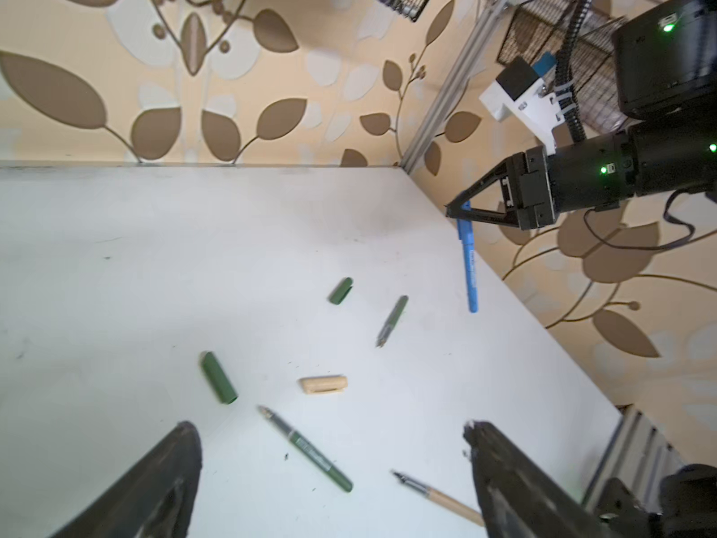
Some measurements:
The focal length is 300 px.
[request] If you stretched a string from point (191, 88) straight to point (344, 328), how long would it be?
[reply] 429 mm.
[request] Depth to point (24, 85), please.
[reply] 349 mm.
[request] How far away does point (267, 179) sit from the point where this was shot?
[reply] 581 mm.
